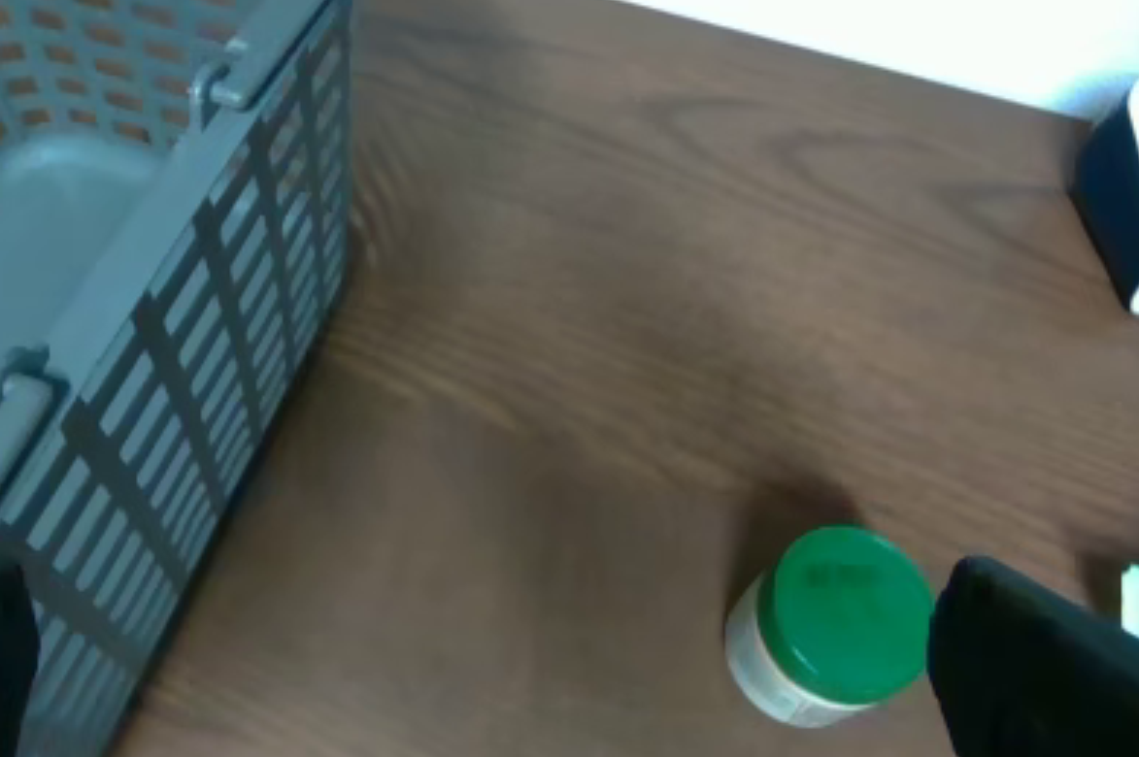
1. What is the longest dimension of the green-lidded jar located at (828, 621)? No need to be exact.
That's around 4 inches.
